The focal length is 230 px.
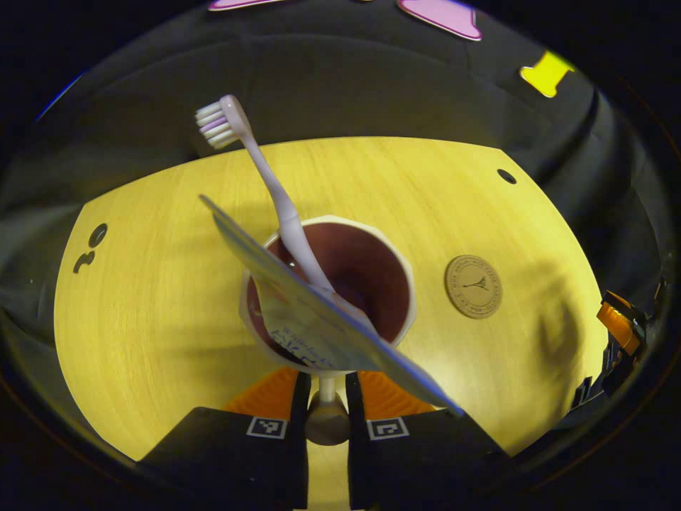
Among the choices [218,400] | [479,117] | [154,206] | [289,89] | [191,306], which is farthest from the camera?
[479,117]

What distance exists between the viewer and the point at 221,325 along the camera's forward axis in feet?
0.65

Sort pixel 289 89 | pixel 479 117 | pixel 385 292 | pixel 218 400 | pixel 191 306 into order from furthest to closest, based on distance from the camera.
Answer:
pixel 479 117, pixel 289 89, pixel 191 306, pixel 218 400, pixel 385 292

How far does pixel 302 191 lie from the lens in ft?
0.98

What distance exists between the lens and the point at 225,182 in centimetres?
29.8

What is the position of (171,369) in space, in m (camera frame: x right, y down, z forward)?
(-0.177, 0.136, 0.160)

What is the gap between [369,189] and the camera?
1.027 feet

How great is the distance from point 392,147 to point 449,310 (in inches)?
13.50

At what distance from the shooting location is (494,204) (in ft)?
1.13

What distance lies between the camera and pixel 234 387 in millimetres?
166

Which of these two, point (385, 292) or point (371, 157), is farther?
point (371, 157)

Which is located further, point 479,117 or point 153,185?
point 479,117

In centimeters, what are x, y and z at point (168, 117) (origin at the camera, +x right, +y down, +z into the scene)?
(-24.3, -23.1, 19.5)

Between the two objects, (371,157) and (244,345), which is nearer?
(244,345)

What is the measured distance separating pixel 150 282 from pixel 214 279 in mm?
97

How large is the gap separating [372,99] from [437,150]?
198 millimetres

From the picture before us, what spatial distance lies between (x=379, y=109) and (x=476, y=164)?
0.26 m

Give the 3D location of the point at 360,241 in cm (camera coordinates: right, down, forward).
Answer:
(1.0, -0.8, 11.1)

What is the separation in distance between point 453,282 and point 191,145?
45.8 centimetres

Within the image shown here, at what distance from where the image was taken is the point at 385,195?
31.1 cm

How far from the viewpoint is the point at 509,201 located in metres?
0.36

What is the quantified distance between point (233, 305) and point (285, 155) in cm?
28.0

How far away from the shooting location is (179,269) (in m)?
0.22
